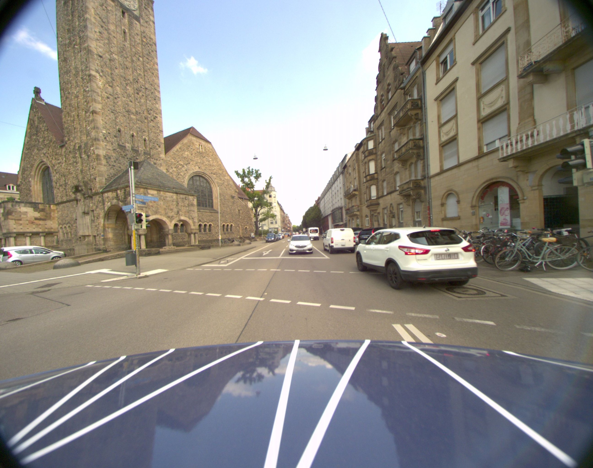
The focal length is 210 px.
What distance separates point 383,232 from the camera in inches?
629

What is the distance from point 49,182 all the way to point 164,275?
1299 inches

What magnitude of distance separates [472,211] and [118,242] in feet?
106

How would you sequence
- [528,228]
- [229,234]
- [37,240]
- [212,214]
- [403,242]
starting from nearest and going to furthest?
[403,242] < [528,228] < [37,240] < [212,214] < [229,234]

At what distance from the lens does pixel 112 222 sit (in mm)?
22017

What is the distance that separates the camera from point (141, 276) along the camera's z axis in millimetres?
10879

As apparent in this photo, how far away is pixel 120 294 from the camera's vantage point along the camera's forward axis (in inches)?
286

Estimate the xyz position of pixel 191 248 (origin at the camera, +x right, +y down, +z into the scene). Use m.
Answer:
(-12.14, 1.32, 23.71)

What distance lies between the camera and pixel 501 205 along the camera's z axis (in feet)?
40.2

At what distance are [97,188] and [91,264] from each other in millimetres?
10377

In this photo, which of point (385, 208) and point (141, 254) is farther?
point (385, 208)

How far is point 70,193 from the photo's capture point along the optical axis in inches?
944

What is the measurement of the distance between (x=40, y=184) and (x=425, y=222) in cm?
4827

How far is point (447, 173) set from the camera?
15958 millimetres

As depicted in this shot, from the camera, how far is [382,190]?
28031mm

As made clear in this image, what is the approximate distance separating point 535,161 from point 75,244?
131 ft

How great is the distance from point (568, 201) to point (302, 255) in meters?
14.0

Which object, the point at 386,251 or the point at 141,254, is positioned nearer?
the point at 386,251

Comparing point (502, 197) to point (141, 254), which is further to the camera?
point (141, 254)

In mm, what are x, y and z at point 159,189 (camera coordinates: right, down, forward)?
(-14064, -4773, 21248)

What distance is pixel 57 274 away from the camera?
489 inches

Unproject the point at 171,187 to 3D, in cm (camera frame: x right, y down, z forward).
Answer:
(-1392, -539, 2292)

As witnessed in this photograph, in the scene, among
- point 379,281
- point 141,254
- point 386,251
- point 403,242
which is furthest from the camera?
point 141,254
